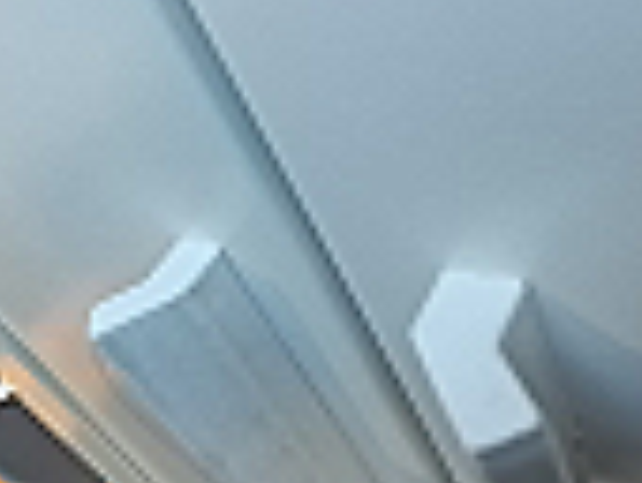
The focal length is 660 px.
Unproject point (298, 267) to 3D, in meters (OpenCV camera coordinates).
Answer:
(-0.005, 0.006, 0.141)

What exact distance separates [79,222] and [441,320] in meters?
0.13

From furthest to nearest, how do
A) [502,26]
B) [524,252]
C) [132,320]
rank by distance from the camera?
1. [132,320]
2. [524,252]
3. [502,26]

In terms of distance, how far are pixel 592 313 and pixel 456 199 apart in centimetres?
2.7

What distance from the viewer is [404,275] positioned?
121 millimetres

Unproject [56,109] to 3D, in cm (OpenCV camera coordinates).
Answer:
(-6.3, -3.1, 15.1)

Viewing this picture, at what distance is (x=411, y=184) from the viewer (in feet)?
0.34

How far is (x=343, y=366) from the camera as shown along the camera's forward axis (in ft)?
0.52

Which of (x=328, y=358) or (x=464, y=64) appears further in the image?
(x=328, y=358)

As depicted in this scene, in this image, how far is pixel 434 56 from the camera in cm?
8.4

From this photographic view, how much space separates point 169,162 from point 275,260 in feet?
0.10

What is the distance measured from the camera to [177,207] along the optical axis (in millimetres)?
154

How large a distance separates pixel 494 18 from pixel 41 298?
263 mm

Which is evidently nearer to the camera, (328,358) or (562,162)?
(562,162)

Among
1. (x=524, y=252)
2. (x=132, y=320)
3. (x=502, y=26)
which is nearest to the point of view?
(x=502, y=26)

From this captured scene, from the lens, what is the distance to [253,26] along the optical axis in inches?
3.83

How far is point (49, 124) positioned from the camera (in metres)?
0.16

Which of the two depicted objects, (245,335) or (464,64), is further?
(245,335)

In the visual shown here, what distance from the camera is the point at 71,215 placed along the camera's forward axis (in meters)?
0.20

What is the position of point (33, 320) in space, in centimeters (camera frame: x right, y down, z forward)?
(-14.8, 4.1, 32.9)

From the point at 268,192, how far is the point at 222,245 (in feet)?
0.09

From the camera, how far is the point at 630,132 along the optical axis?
0.08 m

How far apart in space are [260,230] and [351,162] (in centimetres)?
3.8
